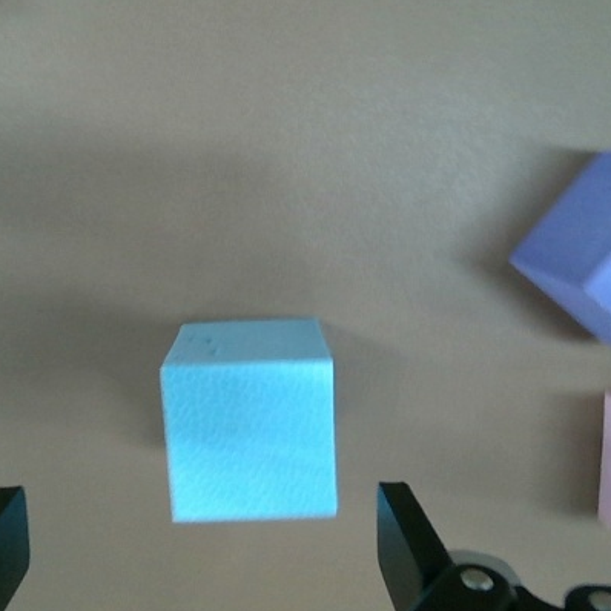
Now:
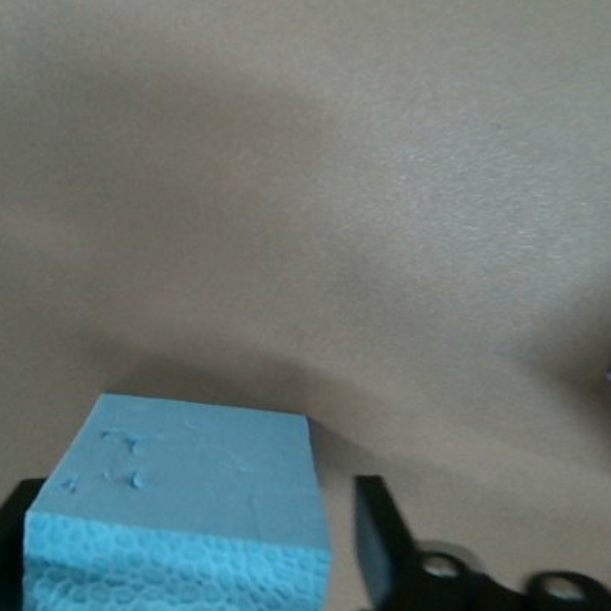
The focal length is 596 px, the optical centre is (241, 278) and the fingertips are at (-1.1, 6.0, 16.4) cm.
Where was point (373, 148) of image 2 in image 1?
[329, 139]
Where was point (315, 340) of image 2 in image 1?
[314, 268]
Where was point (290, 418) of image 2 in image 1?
[307, 320]
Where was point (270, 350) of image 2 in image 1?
[286, 282]
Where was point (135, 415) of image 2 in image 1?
[208, 330]
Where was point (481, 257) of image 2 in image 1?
[409, 196]
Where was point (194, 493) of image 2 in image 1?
[253, 353]
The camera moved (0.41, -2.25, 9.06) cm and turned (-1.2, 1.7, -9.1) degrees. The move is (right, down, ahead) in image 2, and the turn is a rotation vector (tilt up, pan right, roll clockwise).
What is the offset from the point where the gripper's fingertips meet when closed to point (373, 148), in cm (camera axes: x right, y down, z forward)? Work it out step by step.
Same point in image 1: (329, 139)
Lens distortion: small
Without the rotation = (329, 139) rotated by (1.2, -1.7, 9.1) degrees = (333, 141)
Shift in x = 333 − 373 = -40 px
Pixels from centre = 333 − 241 = 92 px
Depth = (focal length × move right − pixels from centre × move ahead) ÷ shift = (596 × 0.41 − 92 × 9.06) ÷ (-40) = (244.36 − 833.52) ÷ (-40) = -589.16 ÷ (-40) = 14.7 cm
Right of the camera = (x − centre x) × depth ÷ focal length = (373 − 241) × 14.7 ÷ 596 = 3.3 cm
Down from the camera = (y − centre y) × depth ÷ focal length = (148 − 278) × 14.7 ÷ 596 = -3.2 cm
Offset = (right, down, depth) − fingertips = (3.3, -3.2, 14.7) − (-1.1, 6.0, 16.4) = (4.4, -9.2, -1.7) cm
Between the fingers? no
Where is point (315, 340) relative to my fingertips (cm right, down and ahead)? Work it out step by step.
Same point in image 1: (314, 268)
Lens distortion: small
Without the rotation = (314, 268) rotated by (1.2, -1.7, 9.1) degrees = (298, 266)
Shift in y = 266 − 340 = -74 px
Pixels from centre = 266 − 278 = -12 px
Depth = (focal length × move down − pixels from centre × move ahead) ÷ shift = (596 × (-2.25) − (-12) × 9.06) ÷ (-74) = (-1341 − (-108.72)) ÷ (-74) = -1232.28 ÷ (-74) = 16.7 cm
Right of the camera = (x − centre x) × depth ÷ focal length = (315 − 241) × 16.7 ÷ 596 = 2.1 cm
Down from the camera = (y − centre y) × depth ÷ focal length = (340 − 278) × 16.7 ÷ 596 = 1.7 cm
Offset = (right, down, depth) − fingertips = (2.1, 1.7, 16.7) − (-1.1, 6.0, 16.4) = (3.2, -4.3, 0.3) cm
Between the fingers? no
